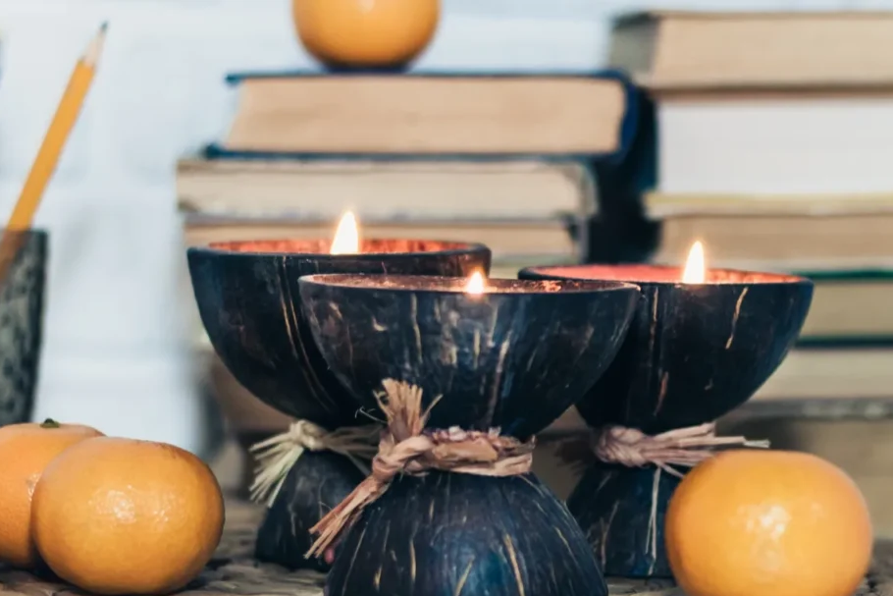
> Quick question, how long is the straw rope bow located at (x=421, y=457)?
8.1 centimeters
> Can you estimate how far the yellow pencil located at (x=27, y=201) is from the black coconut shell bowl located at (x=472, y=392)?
31.1 centimeters
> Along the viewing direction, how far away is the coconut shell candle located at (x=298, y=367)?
86.0 centimeters
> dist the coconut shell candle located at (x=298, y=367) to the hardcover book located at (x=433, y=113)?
16.8 centimeters
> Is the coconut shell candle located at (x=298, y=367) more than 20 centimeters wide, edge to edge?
no
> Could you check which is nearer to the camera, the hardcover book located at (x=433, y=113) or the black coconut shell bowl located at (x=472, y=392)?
the black coconut shell bowl
